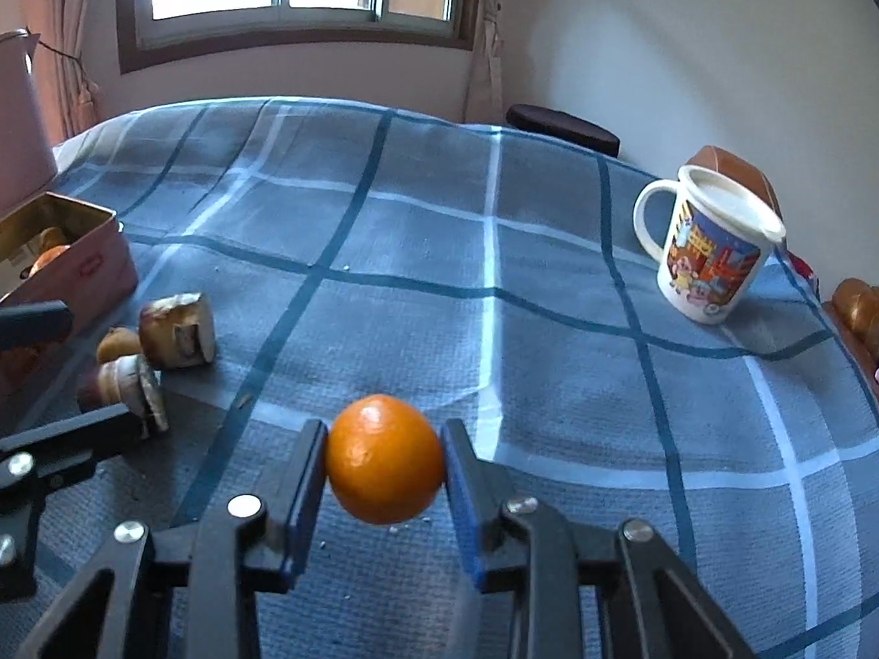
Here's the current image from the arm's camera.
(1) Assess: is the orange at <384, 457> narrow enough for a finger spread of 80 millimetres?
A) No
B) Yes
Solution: B
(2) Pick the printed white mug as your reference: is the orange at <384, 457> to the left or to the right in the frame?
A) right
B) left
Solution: B
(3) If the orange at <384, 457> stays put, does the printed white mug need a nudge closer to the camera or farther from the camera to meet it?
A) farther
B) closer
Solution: B
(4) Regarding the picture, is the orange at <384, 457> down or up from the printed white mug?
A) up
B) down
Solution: B
